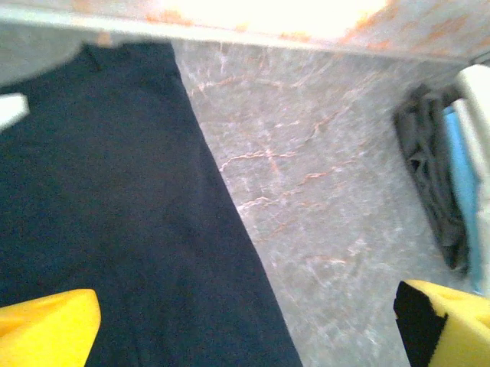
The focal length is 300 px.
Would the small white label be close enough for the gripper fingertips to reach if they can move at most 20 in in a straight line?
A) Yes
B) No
A
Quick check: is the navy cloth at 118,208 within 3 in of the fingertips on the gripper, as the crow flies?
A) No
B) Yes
A
